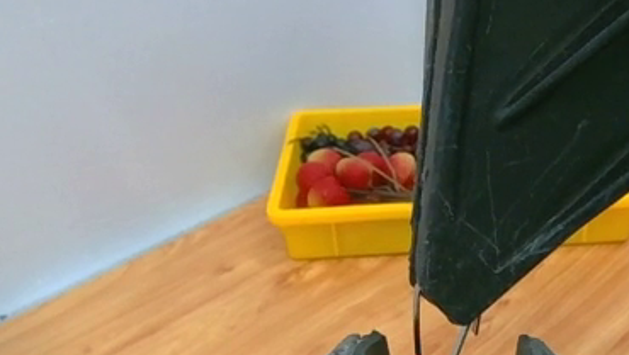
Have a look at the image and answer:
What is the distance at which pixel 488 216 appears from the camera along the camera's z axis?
12.4 cm

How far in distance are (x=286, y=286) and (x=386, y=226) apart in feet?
0.367

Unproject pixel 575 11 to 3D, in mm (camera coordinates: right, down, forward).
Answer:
(43, -27, 118)

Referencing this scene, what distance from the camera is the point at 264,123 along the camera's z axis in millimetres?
892

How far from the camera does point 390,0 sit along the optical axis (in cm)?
96.2

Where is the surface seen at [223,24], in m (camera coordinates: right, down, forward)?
(-0.090, -0.157, 0.823)

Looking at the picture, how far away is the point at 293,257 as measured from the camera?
29.39 inches

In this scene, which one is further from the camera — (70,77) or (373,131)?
(373,131)

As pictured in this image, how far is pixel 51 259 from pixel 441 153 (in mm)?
709

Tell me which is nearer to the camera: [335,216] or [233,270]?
[335,216]

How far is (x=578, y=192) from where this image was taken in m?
0.122

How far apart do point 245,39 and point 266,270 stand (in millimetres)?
263

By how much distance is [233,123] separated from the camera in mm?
863

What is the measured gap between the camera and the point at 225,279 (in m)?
0.737

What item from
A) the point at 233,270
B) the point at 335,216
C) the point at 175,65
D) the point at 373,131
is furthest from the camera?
the point at 373,131

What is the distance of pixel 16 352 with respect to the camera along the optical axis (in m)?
0.677

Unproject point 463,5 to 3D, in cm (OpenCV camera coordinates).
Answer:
(2.3, -2.7, 11.6)

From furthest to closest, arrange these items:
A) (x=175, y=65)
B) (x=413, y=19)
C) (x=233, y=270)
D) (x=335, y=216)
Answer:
(x=413, y=19) → (x=175, y=65) → (x=233, y=270) → (x=335, y=216)

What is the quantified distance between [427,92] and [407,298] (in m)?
0.561

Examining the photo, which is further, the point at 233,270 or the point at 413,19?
the point at 413,19

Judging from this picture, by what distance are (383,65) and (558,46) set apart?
34.66 inches

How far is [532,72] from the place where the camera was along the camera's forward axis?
120 mm

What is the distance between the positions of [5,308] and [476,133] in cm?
71.7
